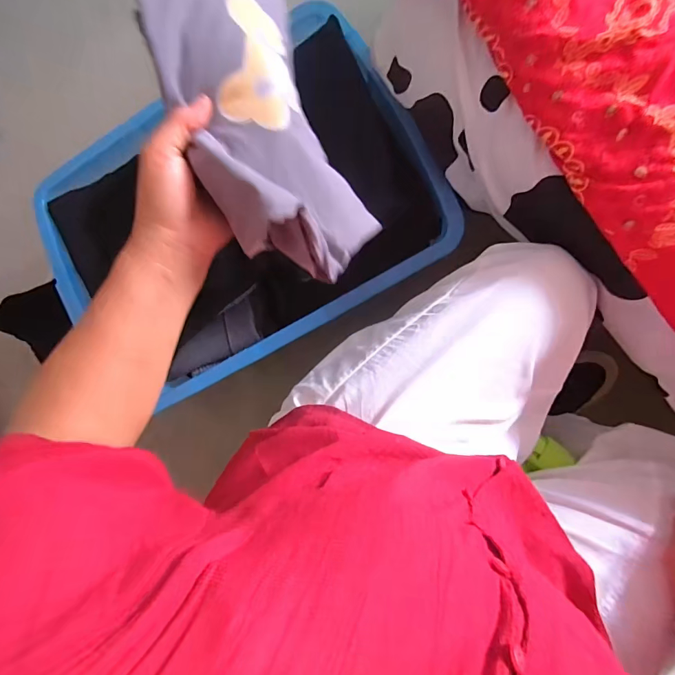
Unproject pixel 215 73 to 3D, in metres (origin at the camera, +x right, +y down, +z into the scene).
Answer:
(-0.091, -0.192, 0.280)

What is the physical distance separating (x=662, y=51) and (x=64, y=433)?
1.881ft

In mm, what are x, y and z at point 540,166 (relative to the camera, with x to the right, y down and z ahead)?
(208, -179, 431)

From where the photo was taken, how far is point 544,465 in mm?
522

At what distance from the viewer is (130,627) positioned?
143mm

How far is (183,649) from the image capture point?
0.141 m

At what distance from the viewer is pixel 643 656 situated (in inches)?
15.50

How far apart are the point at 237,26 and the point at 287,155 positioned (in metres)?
0.094

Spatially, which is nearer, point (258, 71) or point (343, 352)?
point (258, 71)

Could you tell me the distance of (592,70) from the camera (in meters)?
0.372

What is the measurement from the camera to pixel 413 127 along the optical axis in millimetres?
534

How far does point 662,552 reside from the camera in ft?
1.333

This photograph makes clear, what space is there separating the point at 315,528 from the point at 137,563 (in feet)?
0.309

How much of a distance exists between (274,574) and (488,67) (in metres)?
0.497

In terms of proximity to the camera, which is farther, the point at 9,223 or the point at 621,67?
the point at 9,223

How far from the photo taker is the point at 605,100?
0.379 meters

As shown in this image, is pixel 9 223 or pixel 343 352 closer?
pixel 343 352

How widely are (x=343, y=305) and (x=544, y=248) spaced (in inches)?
10.44

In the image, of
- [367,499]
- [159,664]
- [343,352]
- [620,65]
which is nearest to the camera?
[159,664]

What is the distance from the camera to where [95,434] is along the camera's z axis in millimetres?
280

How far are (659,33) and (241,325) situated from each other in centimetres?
57.1

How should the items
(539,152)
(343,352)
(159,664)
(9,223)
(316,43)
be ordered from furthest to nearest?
(9,223) > (316,43) > (343,352) > (539,152) > (159,664)

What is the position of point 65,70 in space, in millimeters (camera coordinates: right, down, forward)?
(-889, -866, 1204)
